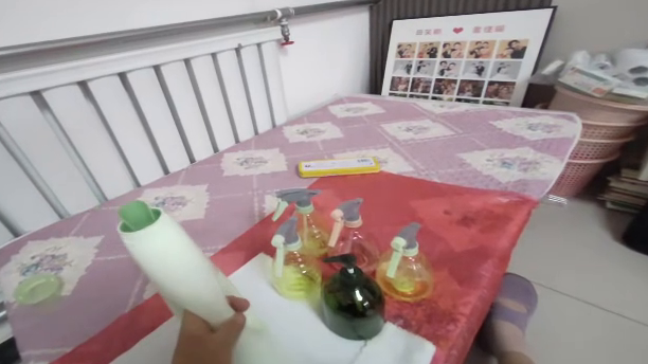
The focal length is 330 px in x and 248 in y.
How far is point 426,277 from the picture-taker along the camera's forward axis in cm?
56.2

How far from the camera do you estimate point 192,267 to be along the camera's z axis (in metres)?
0.388

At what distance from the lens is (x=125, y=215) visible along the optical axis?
36.9 centimetres

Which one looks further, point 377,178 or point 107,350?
point 377,178

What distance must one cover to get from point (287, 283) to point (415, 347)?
0.205m

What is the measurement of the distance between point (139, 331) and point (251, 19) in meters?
1.074

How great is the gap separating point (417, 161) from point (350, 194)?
0.234m

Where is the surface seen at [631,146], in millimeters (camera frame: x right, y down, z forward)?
(1053, -181, 1358)

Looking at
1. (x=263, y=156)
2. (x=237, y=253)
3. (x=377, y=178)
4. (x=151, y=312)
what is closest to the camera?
(x=151, y=312)

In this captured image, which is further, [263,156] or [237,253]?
[263,156]

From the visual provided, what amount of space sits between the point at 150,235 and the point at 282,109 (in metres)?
1.006

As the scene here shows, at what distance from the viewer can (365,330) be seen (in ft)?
1.690

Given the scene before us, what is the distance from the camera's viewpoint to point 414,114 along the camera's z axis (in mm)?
1261

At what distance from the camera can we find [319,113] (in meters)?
1.346

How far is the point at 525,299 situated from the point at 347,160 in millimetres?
592

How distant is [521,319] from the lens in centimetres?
94.6

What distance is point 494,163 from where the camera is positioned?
36.26 inches

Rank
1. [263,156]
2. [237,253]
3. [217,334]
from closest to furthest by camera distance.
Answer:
[217,334] < [237,253] < [263,156]

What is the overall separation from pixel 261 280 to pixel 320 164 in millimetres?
439

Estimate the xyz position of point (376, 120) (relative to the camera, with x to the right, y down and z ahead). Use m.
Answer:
(0.189, -0.304, 1.249)

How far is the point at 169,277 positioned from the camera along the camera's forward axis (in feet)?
1.235

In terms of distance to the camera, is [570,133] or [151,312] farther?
[570,133]

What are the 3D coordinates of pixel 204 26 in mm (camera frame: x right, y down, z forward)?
(-328, -571, 811)
